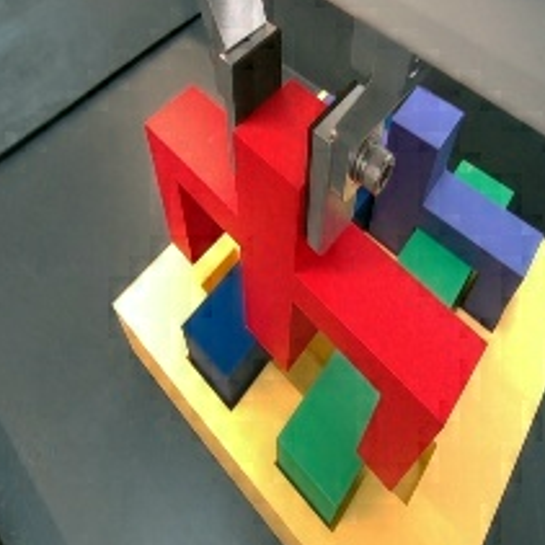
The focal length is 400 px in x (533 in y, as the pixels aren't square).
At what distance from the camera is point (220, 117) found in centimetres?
19.3

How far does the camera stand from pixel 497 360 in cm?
24.4

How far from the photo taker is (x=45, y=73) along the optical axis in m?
0.421

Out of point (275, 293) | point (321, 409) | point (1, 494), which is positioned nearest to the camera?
point (275, 293)

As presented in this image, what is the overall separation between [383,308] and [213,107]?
0.361 feet

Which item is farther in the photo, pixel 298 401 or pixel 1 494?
pixel 1 494

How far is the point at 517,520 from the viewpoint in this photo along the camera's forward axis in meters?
0.255

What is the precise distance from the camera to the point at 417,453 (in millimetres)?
151

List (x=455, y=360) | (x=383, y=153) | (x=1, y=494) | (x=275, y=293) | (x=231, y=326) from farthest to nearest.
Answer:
(x=1, y=494) → (x=231, y=326) → (x=275, y=293) → (x=455, y=360) → (x=383, y=153)

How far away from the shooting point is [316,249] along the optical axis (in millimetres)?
143

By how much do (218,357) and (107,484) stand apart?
0.388 feet

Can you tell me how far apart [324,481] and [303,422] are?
2.3cm

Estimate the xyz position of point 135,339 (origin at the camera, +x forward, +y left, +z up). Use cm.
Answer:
(26.3, 9.0, -3.3)

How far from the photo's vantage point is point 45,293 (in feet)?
1.088

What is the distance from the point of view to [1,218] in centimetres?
36.9

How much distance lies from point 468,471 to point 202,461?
16.3 cm

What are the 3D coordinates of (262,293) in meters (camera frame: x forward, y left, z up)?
(0.186, 0.005, -0.007)

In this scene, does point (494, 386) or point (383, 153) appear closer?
point (383, 153)

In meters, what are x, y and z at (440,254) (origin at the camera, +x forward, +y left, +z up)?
(0.246, -0.102, 0.008)

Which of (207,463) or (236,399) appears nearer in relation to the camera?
(236,399)

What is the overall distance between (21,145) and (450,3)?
18.03 inches

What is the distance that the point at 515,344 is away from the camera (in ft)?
0.817

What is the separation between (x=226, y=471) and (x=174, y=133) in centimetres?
16.9
